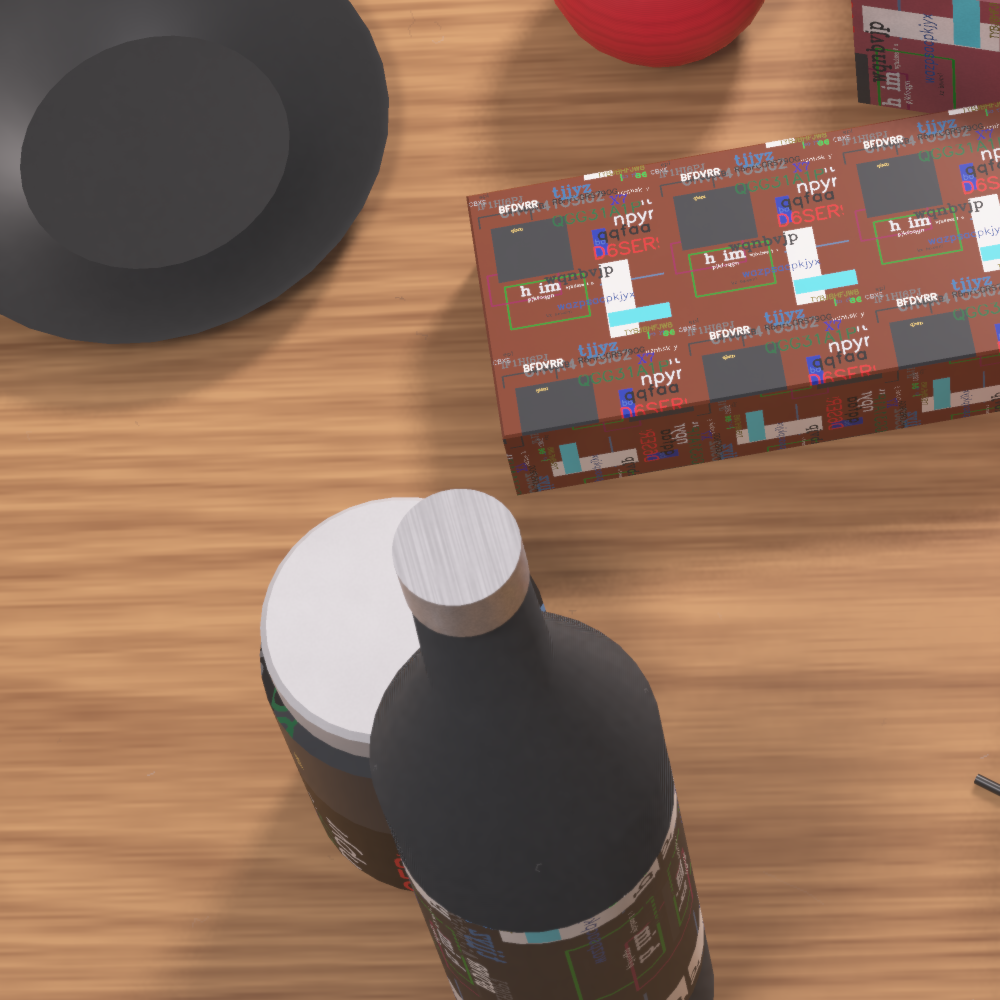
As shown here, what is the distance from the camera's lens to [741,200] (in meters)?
1.209

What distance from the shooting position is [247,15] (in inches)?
51.29

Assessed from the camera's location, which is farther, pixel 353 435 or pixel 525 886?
pixel 353 435

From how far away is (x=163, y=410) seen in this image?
1247 millimetres

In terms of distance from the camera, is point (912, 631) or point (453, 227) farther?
point (453, 227)

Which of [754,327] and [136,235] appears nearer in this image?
[754,327]

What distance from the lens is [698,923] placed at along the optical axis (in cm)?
107.7

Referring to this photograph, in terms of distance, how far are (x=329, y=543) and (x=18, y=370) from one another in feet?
0.702

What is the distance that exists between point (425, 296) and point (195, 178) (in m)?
0.093

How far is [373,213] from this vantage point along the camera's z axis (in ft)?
4.172

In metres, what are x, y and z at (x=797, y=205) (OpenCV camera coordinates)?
(0.095, -0.094, 1.206)

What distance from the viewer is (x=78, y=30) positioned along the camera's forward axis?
131.0 cm

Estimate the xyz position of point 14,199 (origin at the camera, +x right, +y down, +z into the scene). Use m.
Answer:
(-0.165, -0.102, 1.285)

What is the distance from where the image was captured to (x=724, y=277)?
47.14 inches

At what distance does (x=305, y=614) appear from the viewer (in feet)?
3.534

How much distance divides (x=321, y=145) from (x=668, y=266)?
0.467 feet

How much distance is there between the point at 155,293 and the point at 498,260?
0.123m
